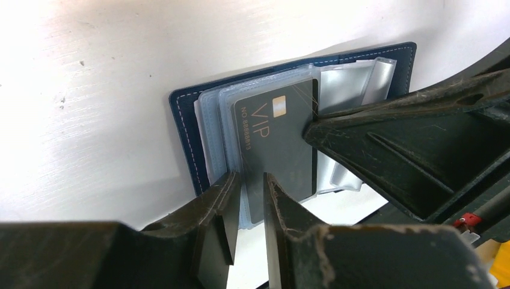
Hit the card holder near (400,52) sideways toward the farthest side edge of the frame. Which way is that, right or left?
left
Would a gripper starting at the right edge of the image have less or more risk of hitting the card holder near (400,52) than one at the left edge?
more
